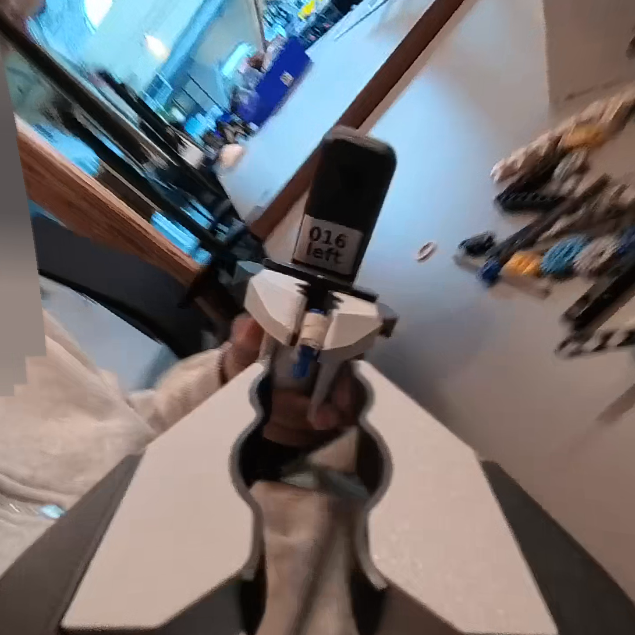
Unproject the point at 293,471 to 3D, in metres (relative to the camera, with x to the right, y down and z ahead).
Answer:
(-0.016, 0.104, 0.296)

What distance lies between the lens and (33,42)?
0.73 m

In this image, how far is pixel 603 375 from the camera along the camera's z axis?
19.0cm

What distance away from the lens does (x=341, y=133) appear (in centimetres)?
28.8

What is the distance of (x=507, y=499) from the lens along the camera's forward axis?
0.08 m

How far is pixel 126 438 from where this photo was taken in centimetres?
27.3

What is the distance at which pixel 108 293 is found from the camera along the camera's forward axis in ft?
3.65

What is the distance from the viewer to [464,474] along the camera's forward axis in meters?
0.09

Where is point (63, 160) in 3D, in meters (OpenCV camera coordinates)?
(-0.906, -0.532, 1.812)

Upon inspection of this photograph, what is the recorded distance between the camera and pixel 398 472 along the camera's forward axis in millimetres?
86

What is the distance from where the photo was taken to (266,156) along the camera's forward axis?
4.033ft
